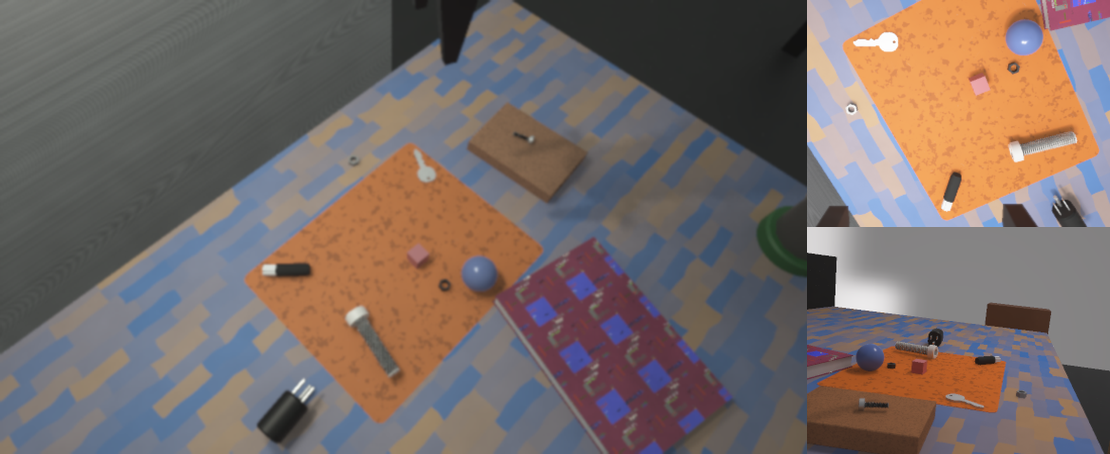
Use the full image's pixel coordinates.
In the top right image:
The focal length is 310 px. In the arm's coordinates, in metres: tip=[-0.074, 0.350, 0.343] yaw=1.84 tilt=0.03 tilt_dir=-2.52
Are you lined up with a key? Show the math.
Key: pixel (882, 41)
Where the gripper would land: (925, 64)
Offset right in the picture ~ -0.051 m
Offset up in the picture ~ 0.030 m
Picture right, in the arm's axes = (cos(yaw), sin(yaw)) = (cos(1.84), sin(1.84)) = (-0.266, 0.964)
Picture up, in the arm's axes = (-sin(yaw), cos(yaw)) = (-0.964, -0.266)
Move = offset right * picture right + offset up * picture up = -0.051 * (-0.266, 0.964) + 0.030 * (-0.964, -0.266) = (-0.015, -0.057) m
Target = tip + move = (-0.074, 0.350) + (-0.015, -0.057) = (-0.089, 0.293) m
Length of the move = sqrt((-0.015)**2 + (-0.057)**2) = 0.059 m
Lined up (within 0.02 m)? 0.059 >= 0.02, so no
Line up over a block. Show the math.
Block: pixel (979, 84)
Where the gripper would land: (925, 64)
Offset right in the picture ~ 0.065 m
Offset up in the picture ~ -0.021 m
Picture right, in the arm's axes = (cos(yaw), sin(yaw)) = (cos(1.84), sin(1.84)) = (-0.266, 0.964)
Picture up, in the arm's axes = (-sin(yaw), cos(yaw)) = (-0.964, -0.266)
Move = offset right * picture right + offset up * picture up = 0.065 * (-0.266, 0.964) + (-0.021) * (-0.964, -0.266) = (0.003, 0.068) m
Target = tip + move = (-0.074, 0.350) + (0.003, 0.068) = (-0.071, 0.418) m
Length of the move = sqrt(0.003**2 + 0.068**2) = 0.068 m
Lined up to begin with (within 0.02 m)? 0.068 >= 0.02, so no
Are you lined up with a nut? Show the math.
Nut: pixel (852, 105)
Where the gripper would land: (925, 64)
Offset right in the picture ~ -0.093 m
Offset up in the picture ~ -0.050 m
Picture right, in the arm's axes = (cos(yaw), sin(yaw)) = (cos(1.84), sin(1.84)) = (-0.266, 0.964)
Picture up, in the arm's axes = (-sin(yaw), cos(yaw)) = (-0.964, -0.266)
Move = offset right * picture right + offset up * picture up = -0.093 * (-0.266, 0.964) + (-0.050) * (-0.964, -0.266) = (0.073, -0.076) m
Target = tip + move = (-0.074, 0.350) + (0.073, -0.076) = (-0.001, 0.274) m
Length of the move = sqrt(0.073**2 + (-0.076)**2) = 0.105 m
Lined up (within 0.02 m)? 0.105 >= 0.02, so no
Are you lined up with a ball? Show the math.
Ball: pixel (1024, 37)
Where the gripper would land: (925, 64)
Offset right in the picture ~ 0.109 m
Offset up in the picture ~ 0.036 m
Picture right, in the arm's axes = (cos(yaw), sin(yaw)) = (cos(1.84), sin(1.84)) = (-0.266, 0.964)
Picture up, in the arm's axes = (-sin(yaw), cos(yaw)) = (-0.964, -0.266)
Move = offset right * picture right + offset up * picture up = 0.109 * (-0.266, 0.964) + 0.036 * (-0.964, -0.266) = (-0.064, 0.096) m
Target = tip + move = (-0.074, 0.350) + (-0.064, 0.096) = (-0.138, 0.446) m
Length of the move = sqrt((-0.064)**2 + 0.096**2) = 0.115 m
Lined up (within 0.02 m)? 0.115 >= 0.02, so no
